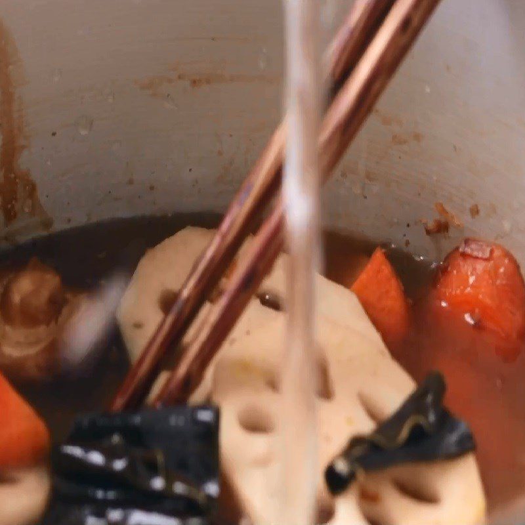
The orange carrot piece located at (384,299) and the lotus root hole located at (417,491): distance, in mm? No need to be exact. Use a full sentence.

Measured in 3D, the distance from the orange carrot piece located at (384,299) to the lotus root hole located at (417,491) is 70 millimetres.

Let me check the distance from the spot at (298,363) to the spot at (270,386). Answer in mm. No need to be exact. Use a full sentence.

A straight line from the spot at (298,363) to the spot at (270,386) would be 60 millimetres long.

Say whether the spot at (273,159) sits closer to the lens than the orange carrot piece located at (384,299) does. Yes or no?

yes

